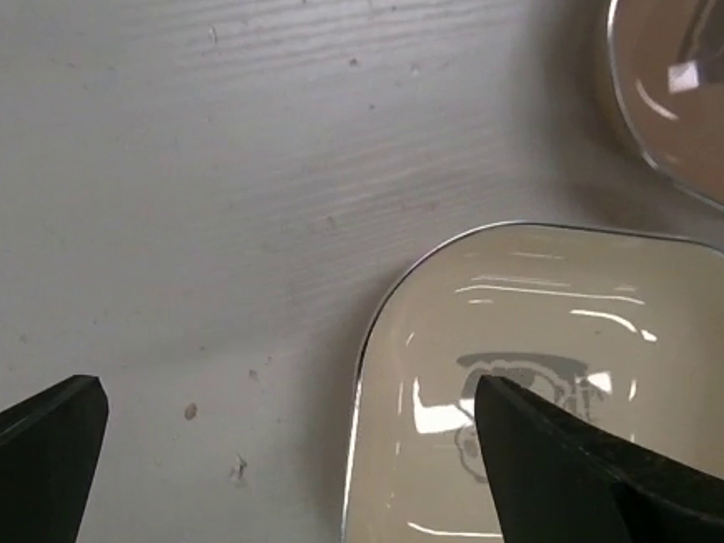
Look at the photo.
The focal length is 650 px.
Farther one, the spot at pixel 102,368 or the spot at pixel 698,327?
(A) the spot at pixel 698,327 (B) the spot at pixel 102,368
A
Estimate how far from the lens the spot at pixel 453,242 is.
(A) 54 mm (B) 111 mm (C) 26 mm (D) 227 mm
D
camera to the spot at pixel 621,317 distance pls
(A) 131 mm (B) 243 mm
B
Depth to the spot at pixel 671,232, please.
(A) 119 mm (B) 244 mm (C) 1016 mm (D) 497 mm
B
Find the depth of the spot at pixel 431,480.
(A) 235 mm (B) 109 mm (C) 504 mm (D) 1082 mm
A
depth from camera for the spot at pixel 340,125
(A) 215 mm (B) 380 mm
A
